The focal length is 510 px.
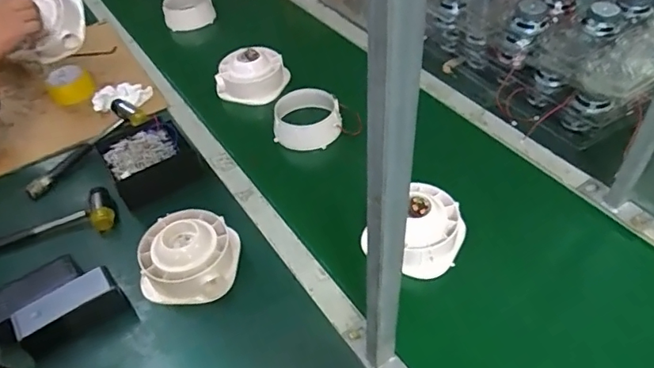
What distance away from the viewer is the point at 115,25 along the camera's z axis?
1218 millimetres

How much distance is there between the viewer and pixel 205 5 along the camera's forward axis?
1.236m

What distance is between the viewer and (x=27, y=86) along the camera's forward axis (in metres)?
1.092

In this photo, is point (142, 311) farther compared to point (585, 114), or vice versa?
point (585, 114)

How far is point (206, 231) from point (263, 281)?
110 mm

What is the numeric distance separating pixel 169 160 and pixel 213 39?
534mm

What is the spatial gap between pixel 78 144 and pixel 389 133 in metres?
0.783

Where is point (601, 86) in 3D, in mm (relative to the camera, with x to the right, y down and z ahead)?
(439, -155, 811)

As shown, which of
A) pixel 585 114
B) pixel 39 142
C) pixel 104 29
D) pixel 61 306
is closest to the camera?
pixel 61 306

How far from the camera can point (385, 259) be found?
0.467 meters

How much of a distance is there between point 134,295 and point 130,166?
8.59 inches

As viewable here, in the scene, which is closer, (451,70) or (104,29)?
(451,70)

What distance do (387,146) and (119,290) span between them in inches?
19.57

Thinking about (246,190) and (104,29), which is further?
(104,29)

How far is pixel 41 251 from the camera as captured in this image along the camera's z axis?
2.622 feet

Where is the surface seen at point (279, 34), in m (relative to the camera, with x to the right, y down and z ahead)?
(-0.113, -0.357, 1.212)

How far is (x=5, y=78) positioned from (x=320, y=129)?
730mm

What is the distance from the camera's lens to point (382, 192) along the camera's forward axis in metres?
0.401

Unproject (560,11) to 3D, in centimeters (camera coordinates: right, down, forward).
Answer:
(39.6, -29.3, 86.2)

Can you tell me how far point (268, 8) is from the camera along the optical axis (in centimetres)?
126.2

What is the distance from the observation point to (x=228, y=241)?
28.61 inches

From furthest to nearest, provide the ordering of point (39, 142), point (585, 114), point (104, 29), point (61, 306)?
point (104, 29)
point (39, 142)
point (585, 114)
point (61, 306)

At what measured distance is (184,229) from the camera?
0.736 m
